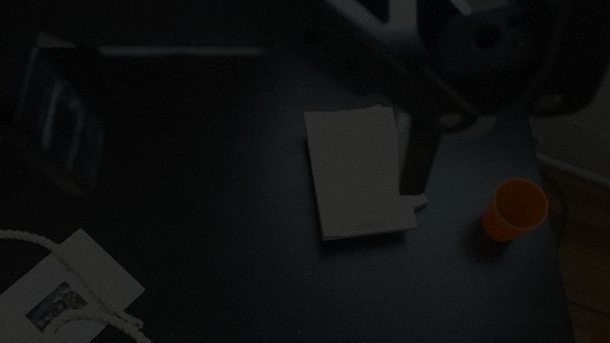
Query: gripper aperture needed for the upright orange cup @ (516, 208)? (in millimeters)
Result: 99
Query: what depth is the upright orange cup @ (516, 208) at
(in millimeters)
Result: 819
